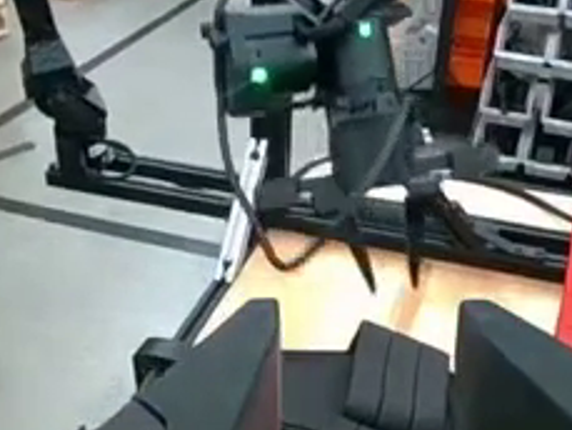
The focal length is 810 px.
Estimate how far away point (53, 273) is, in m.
2.06
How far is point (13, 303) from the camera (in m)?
1.95
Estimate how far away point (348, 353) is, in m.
0.69
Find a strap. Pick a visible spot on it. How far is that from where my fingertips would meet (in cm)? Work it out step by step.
Where the fingertips would meet: pixel (366, 328), depth ≈ 10.9 cm
Strap: pixel (398, 366), depth ≈ 63.2 cm
Ahead = object depth - fingertip depth = 63.2 - 10.9 = 52.3 cm
Right of the fingertips ≈ 7.5 cm
Down from the fingertips ≈ 11.9 cm
Straight-line distance = √(ahead² + right² + down²) = √(52.3² + 7.5² + 11.9²) = 54.2 cm
